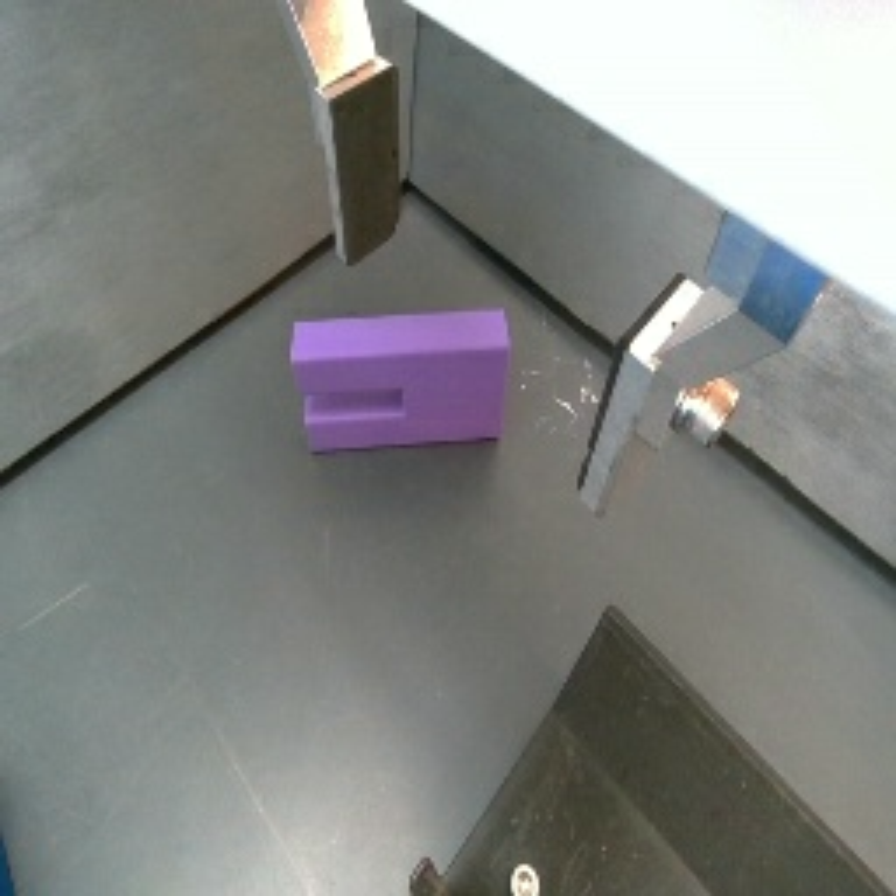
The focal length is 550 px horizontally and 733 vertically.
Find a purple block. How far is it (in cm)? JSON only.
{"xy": [404, 379], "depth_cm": 25.6}
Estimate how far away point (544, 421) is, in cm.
29.9
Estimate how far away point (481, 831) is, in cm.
20.0
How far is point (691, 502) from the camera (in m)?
0.275
